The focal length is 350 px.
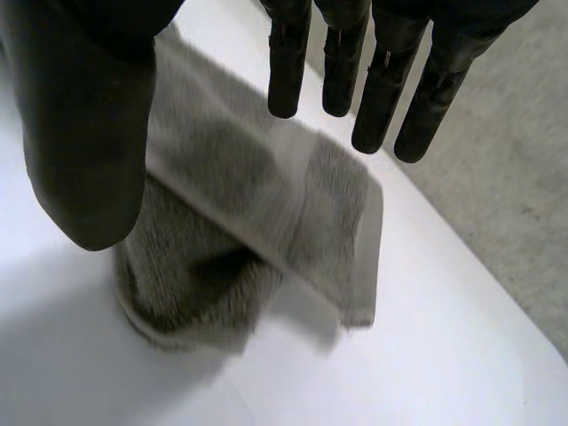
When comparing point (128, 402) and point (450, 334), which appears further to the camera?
point (450, 334)

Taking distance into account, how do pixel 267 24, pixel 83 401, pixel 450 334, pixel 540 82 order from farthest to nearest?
pixel 267 24, pixel 540 82, pixel 450 334, pixel 83 401

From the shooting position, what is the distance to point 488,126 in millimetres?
551

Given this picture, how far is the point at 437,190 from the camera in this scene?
611mm

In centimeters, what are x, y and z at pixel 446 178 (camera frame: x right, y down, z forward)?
(28.5, -5.4, 59.9)

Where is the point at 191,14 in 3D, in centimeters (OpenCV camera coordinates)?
(-12.1, -26.5, 47.1)

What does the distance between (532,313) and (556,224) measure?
6.12 inches

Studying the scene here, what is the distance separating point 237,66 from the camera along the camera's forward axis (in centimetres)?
45.8

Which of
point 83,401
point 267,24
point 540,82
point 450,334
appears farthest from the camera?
point 267,24

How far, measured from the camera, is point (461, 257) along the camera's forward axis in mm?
544

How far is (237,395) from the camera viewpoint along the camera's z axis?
0.589ft

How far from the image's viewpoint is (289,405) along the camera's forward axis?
0.632ft

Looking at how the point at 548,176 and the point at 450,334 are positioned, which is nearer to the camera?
the point at 450,334

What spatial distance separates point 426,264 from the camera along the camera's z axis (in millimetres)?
440

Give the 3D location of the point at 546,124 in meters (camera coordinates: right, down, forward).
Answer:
(0.392, -0.126, 0.512)

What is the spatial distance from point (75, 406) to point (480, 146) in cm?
61.4

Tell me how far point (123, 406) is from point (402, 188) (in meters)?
0.517

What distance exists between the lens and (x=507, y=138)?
541 millimetres

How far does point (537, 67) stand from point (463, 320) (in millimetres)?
387

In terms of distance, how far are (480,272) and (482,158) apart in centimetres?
18.4

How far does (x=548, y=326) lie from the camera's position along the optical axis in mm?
563

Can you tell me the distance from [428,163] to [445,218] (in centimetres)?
10.1

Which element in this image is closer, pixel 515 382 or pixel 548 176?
pixel 515 382
